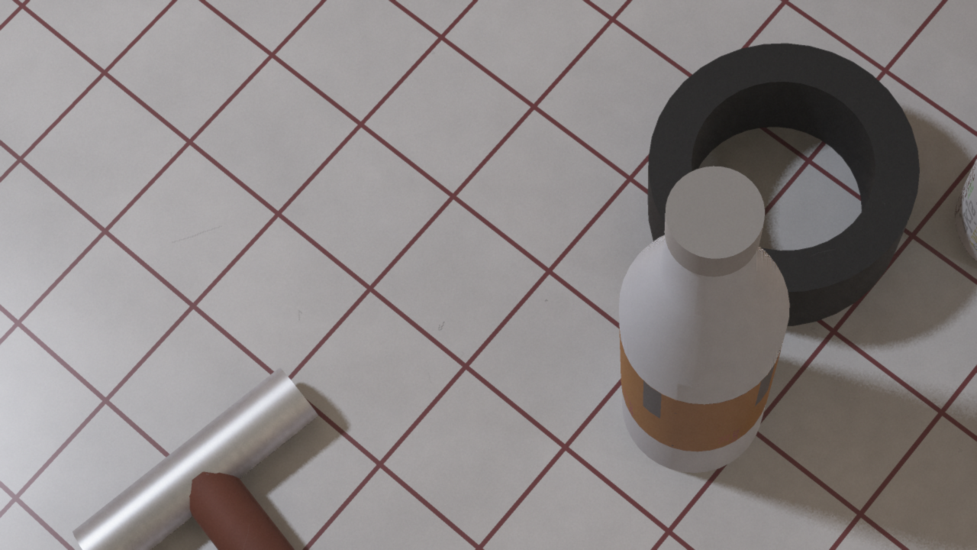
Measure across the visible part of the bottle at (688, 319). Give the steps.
Actual size ≈ 5.9 cm
Edge pixels: (619, 319), (788, 319)
Size in the image = 788 - 619 = 169 px
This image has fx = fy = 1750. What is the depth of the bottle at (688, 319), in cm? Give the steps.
Distance from the camera = focal length · actual size / size in the image = 1750 · 5.9 / 169 = 61.1 cm
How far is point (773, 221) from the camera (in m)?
0.77
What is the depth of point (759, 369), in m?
0.61
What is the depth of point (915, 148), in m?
0.73
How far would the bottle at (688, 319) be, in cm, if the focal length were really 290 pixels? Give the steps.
Distance from the camera = focal length · actual size / size in the image = 290 · 5.9 / 169 = 10.1 cm
